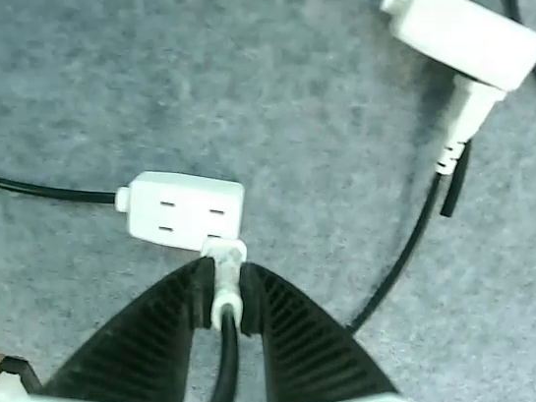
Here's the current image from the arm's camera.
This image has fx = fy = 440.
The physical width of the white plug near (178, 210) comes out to 3 cm.
